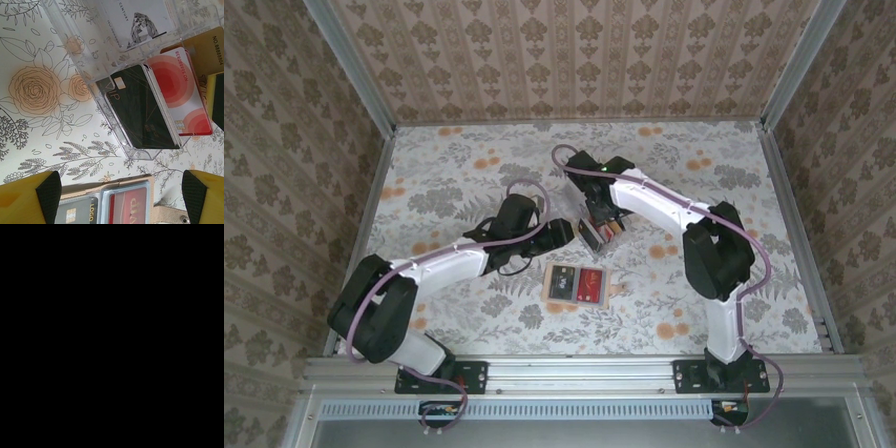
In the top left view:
The standing card located at column 139, row 112 has a depth from the camera of 7 inches.
The approach-axis offset between the TCP and the tan card located at column 214, row 46 is 3 inches.
The gap between the jaw tips and the grey card located at column 79, row 212 is about 4 inches.
The remaining forward travel before the fingers are even with the red card located at column 181, row 93 is 3 inches.
The up/down offset of the card holder located at column 107, row 207 from the tool axis, in the gripper frame, is 4 inches down.
Relative to the end effector, the red card located at column 181, row 93 falls on the right.
